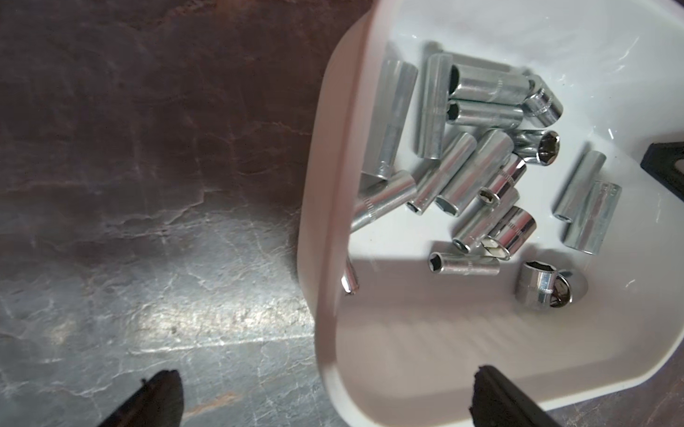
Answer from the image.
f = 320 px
Work out how far the spot at (474, 177) is from the camera's viewpoint. Give it in inches. Maybe 6.9 inches.
Verify: the spot at (420, 60) has smaller depth from the camera than the spot at (168, 239). Answer yes or no. no
I need to know: is the spot at (14, 229) nearer the camera than the spot at (663, 193) is? Answer yes or no. yes
is the spot at (77, 300) more distant from the lens than the spot at (659, 86)
Answer yes or no. no
Distance between the spot at (474, 177) and the spot at (168, 239) please
Give it in inches. About 6.1 inches apart.
How far from the spot at (14, 229) is the spot at (663, 193) in inches? The distance is about 13.3 inches.
